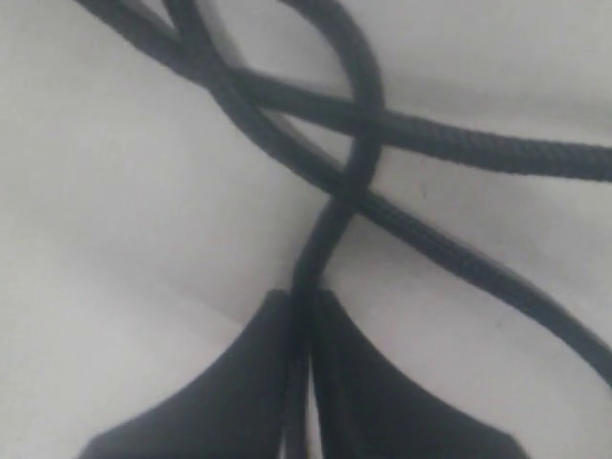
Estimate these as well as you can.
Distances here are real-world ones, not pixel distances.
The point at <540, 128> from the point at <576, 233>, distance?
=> approximately 3cm
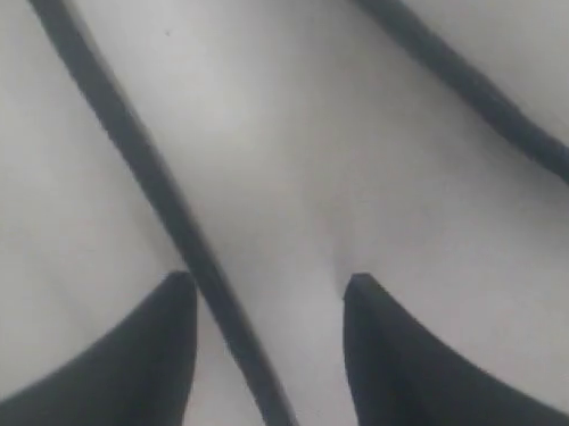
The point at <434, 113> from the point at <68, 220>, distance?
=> approximately 10cm
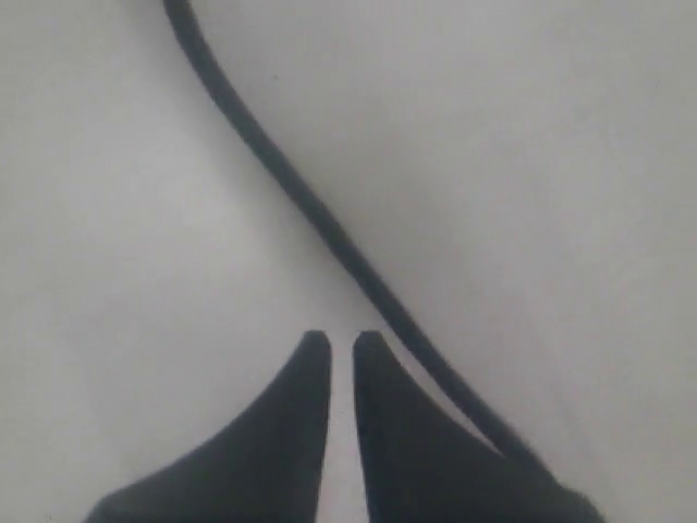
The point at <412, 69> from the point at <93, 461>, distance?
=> approximately 17cm
